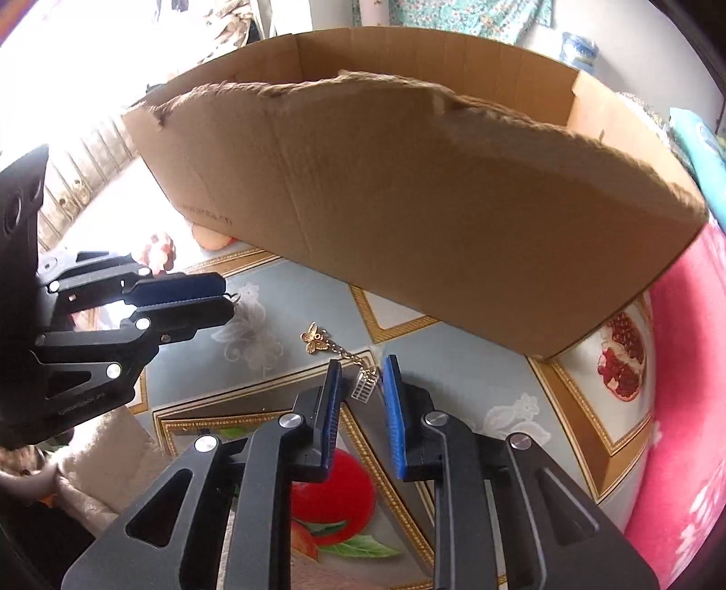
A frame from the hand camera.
real distance the point at <383, 393> to the point at <529, 202> - 9.8 centimetres
camera proximity the point at <383, 393> vs the point at <529, 202> - the point at <529, 202>
the point at <417, 475>/the point at <376, 502> farther from lens - the point at <376, 502>
the point at <434, 149> vs the point at <332, 345> nearer camera - the point at <434, 149>
depth at the point at <391, 243> - 10.6 centimetres
d(the point at <417, 475>, the point at <332, 345>) - 8.2 centimetres
